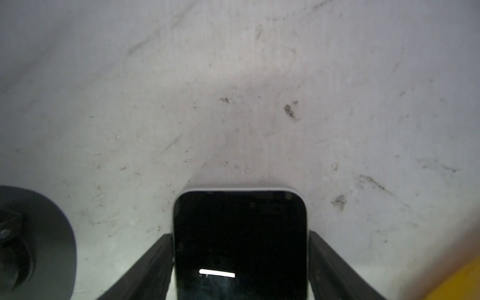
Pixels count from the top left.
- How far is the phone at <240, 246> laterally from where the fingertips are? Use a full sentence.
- Lining my fingers up with the phone at <240, 246> takes a sideways move of 1 millimetre to the right.
